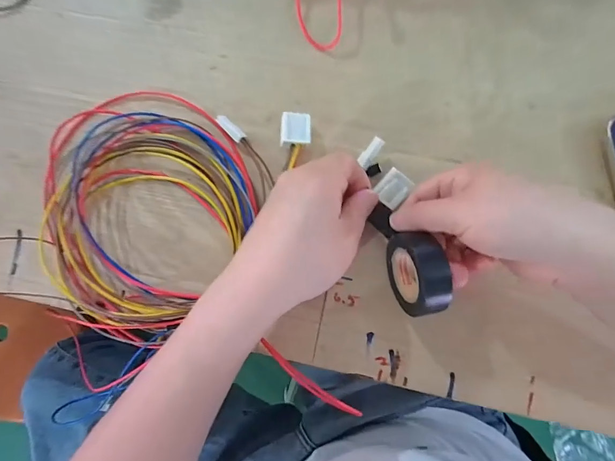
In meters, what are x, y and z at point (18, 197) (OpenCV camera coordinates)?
(-0.244, -0.028, 0.282)

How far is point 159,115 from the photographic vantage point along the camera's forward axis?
28.5 centimetres

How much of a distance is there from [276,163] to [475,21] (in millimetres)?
191

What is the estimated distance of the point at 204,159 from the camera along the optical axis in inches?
10.95

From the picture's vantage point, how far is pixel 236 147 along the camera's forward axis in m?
0.277

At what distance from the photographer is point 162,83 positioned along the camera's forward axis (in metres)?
0.287

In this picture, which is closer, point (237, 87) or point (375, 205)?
point (375, 205)

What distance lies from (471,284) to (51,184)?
338 mm

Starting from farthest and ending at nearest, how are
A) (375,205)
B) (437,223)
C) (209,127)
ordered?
(209,127) > (375,205) > (437,223)

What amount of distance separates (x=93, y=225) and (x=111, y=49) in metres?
0.152

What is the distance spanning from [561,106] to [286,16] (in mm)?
221

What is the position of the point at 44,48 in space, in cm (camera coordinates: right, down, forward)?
(-23.0, -15.9, 29.4)

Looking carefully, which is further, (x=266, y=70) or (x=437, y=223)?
(x=266, y=70)

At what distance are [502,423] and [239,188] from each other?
379 millimetres

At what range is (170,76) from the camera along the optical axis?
0.287m

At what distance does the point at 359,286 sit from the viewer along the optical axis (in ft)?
0.891

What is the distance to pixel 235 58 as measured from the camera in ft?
0.939

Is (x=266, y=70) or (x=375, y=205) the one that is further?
(x=266, y=70)

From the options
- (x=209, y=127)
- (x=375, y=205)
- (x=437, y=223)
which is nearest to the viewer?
(x=437, y=223)

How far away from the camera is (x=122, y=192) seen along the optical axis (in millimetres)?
282

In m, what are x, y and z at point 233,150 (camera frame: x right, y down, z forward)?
(-0.059, -0.064, 0.278)

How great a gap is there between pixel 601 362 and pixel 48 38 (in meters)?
0.506

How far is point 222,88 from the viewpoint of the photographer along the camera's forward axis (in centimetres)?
28.5
